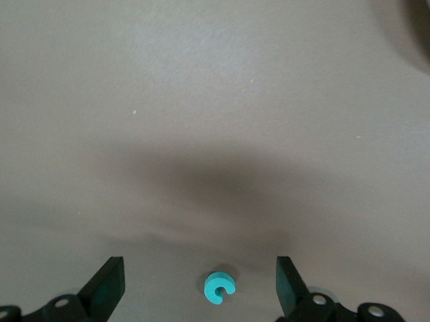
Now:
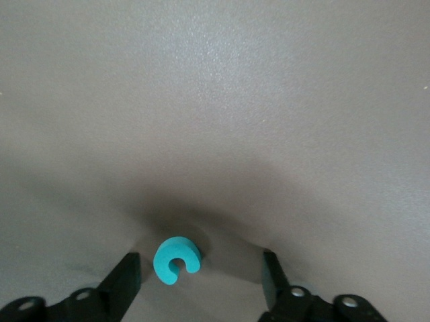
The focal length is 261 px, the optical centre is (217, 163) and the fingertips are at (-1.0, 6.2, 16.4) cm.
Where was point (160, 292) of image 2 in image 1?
[212, 309]
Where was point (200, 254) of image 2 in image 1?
[233, 280]
